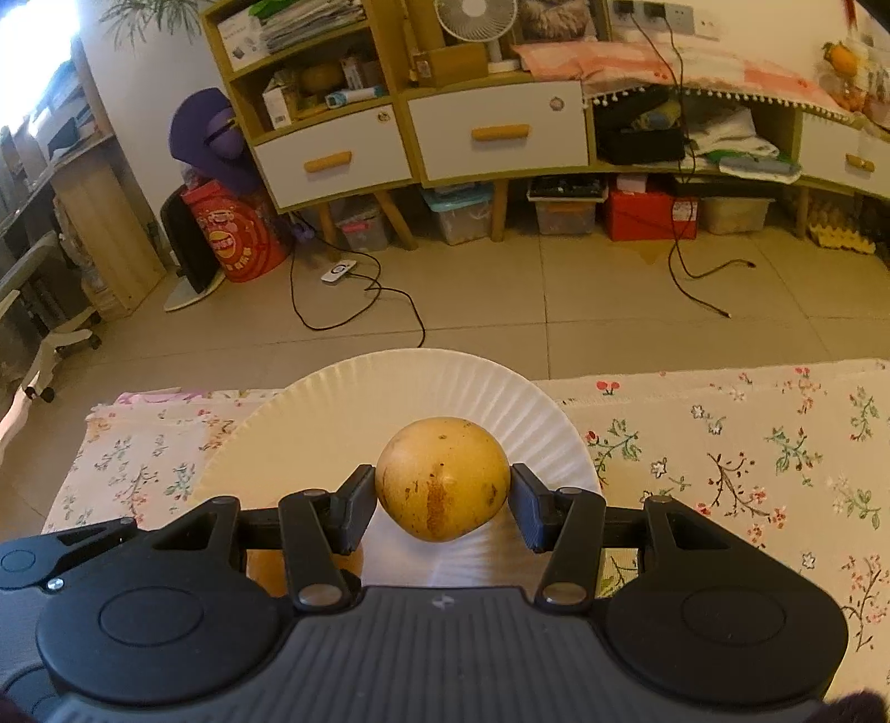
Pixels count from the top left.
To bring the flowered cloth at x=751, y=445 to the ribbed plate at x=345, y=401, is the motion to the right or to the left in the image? left
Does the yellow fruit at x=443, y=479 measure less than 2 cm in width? No.
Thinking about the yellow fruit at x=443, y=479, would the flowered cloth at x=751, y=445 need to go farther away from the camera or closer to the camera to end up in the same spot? closer
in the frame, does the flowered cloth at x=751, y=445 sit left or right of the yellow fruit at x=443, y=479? right
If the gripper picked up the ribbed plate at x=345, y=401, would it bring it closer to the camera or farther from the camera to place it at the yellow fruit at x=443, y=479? closer
